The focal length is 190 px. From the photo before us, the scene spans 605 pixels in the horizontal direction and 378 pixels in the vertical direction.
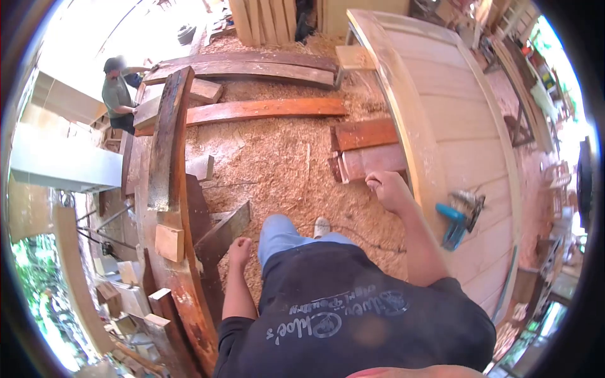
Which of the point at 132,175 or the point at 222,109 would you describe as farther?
the point at 132,175

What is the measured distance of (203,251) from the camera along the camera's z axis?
2.401ft

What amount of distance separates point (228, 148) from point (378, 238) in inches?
55.02

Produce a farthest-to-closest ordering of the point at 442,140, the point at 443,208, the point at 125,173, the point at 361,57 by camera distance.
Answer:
the point at 125,173
the point at 361,57
the point at 442,140
the point at 443,208

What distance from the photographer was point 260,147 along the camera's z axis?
1.518 metres

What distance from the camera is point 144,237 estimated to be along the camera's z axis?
73.5 centimetres

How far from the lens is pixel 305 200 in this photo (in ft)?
4.729

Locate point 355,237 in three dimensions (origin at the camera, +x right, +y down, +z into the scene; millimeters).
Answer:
(419, 419, 1404)

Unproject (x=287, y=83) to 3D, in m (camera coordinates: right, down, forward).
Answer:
(-0.112, -0.883, 1.544)

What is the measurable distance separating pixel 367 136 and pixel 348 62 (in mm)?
454

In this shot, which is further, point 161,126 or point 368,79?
point 368,79

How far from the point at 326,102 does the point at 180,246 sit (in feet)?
4.594

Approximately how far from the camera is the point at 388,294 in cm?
21.4

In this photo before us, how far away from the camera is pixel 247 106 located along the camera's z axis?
144.6 cm

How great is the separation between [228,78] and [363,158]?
1362mm

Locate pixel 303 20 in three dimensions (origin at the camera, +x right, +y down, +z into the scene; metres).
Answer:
(0.034, -1.672, 1.459)

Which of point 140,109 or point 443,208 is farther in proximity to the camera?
point 140,109

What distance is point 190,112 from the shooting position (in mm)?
1430

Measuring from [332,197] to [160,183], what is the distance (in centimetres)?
114.6

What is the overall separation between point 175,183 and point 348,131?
36.34 inches

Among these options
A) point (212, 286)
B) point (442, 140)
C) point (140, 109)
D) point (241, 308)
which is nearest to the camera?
point (241, 308)

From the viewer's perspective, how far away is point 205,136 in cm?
153.8

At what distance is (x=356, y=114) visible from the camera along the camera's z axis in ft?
4.740
